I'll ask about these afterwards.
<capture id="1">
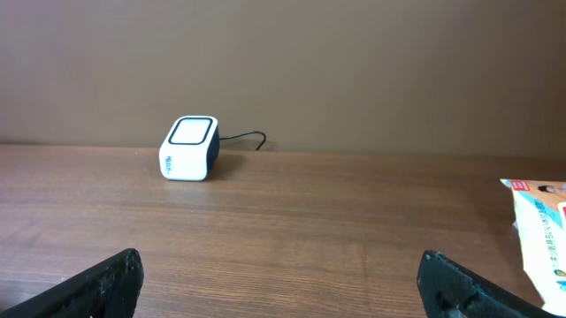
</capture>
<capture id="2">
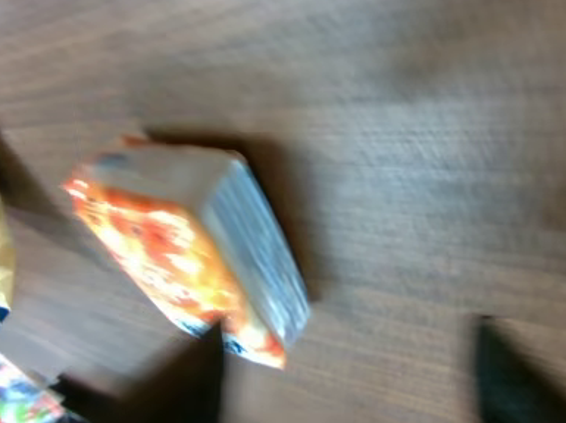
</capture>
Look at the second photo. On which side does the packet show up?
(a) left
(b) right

a

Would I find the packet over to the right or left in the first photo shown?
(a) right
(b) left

a

